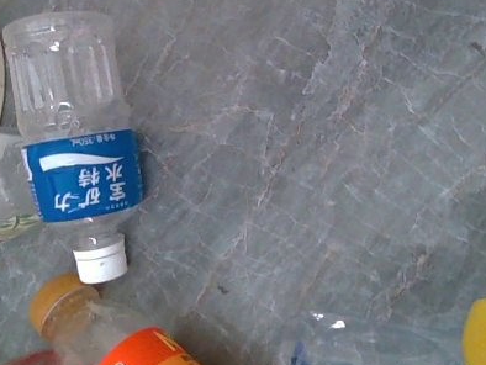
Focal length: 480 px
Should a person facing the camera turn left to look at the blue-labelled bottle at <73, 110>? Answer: no
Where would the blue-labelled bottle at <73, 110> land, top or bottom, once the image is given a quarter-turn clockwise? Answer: top
